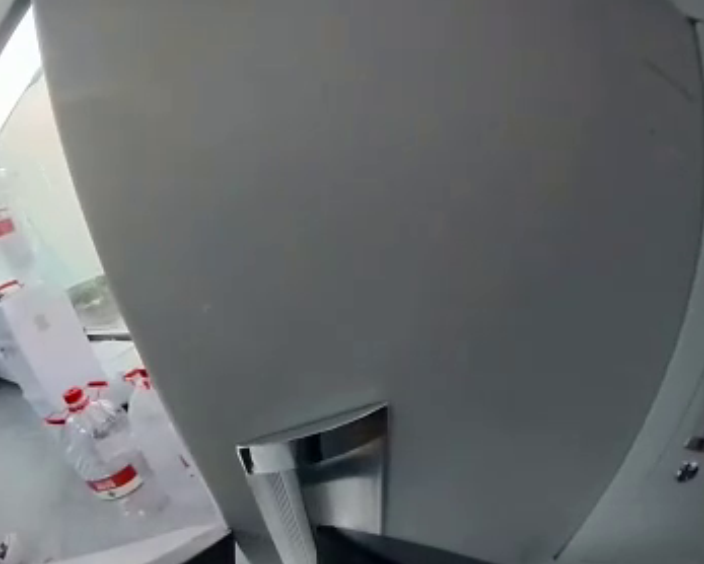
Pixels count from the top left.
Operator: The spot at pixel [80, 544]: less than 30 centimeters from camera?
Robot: no
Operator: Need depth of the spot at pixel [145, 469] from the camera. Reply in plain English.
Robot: Measured from the camera, the spot at pixel [145, 469] is 69.0 centimeters away.
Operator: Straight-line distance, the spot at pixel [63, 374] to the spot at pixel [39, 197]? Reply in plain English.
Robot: The 3D distance between the spot at pixel [63, 374] and the spot at pixel [39, 197] comes to 123.2 centimeters.
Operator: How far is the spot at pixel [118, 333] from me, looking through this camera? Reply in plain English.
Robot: The camera is separated from the spot at pixel [118, 333] by 136.6 centimeters.
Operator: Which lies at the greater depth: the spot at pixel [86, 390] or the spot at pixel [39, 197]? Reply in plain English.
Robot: Between the spot at pixel [86, 390] and the spot at pixel [39, 197], the greater distance from the camera belongs to the spot at pixel [39, 197].
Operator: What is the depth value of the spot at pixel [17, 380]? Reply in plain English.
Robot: From the lens, the spot at pixel [17, 380] is about 73.8 centimeters away.
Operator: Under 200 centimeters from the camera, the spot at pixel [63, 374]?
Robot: yes
